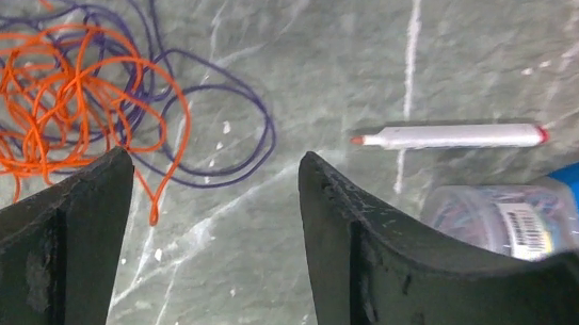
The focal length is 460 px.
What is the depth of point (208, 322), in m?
0.27
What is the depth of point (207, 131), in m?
0.25
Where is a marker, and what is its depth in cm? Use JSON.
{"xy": [478, 135], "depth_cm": 25.5}
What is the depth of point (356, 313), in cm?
8.0
